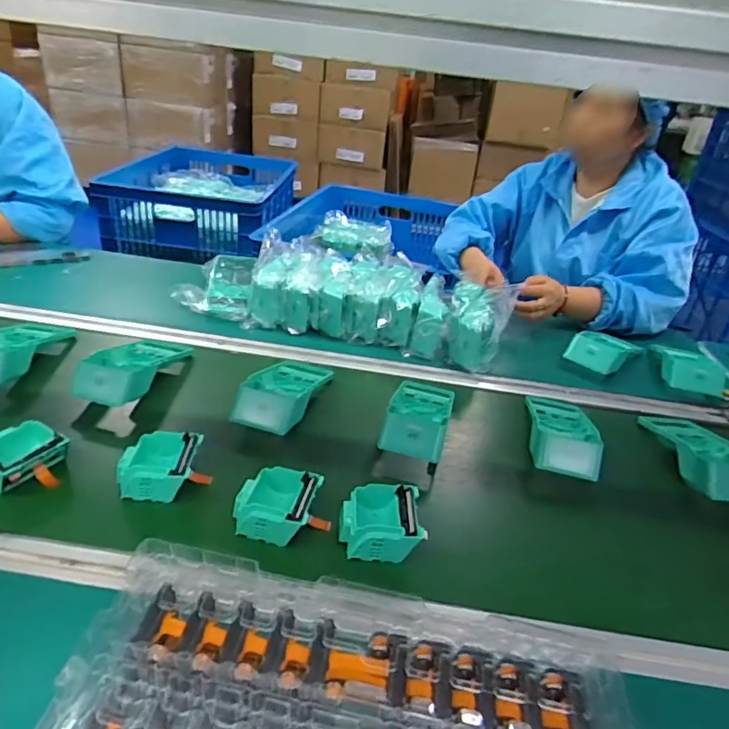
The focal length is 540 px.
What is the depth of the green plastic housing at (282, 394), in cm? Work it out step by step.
Opposite edges: (230, 419), (333, 372)
True span: about 16.1 cm
Apparent span = sqrt((333 - 230)^2 + (419 - 372)^2) = 113 px
Depth = focal length * true span / apparent span = 540 * 16.1 / 113 = 76.9 cm
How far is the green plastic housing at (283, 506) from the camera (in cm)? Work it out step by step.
Opposite edges: (235, 498), (314, 517)
True span: about 8.7 cm
Apparent span = sqrt((314 - 235)^2 + (517 - 498)^2) = 81 px
Depth = focal length * true span / apparent span = 540 * 8.7 / 81 = 58.0 cm
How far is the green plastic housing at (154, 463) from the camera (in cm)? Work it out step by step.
Opposite edges: (115, 470), (194, 471)
True span: about 8.8 cm
Apparent span = sqrt((194 - 115)^2 + (471 - 470)^2) = 79 px
Depth = focal length * true span / apparent span = 540 * 8.8 / 79 = 60.2 cm
